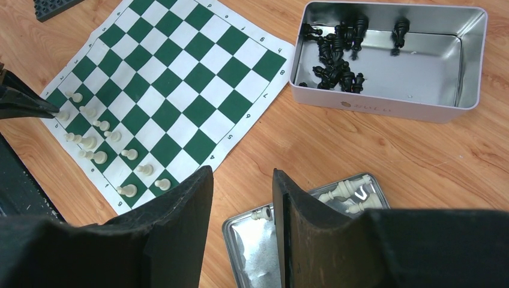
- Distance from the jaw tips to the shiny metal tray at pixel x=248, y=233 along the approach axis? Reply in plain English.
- Approx. 3.5 centimetres.
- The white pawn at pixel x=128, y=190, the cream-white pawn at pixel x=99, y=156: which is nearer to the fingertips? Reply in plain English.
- It would be the white pawn.
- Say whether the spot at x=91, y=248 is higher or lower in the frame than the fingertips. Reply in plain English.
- The spot at x=91, y=248 is lower in the frame.
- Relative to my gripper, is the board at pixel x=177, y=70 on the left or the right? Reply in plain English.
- Left, no doubt.
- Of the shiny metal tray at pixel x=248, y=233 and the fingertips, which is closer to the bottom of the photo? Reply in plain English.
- The shiny metal tray at pixel x=248, y=233 is closer to the bottom edge than the fingertips.
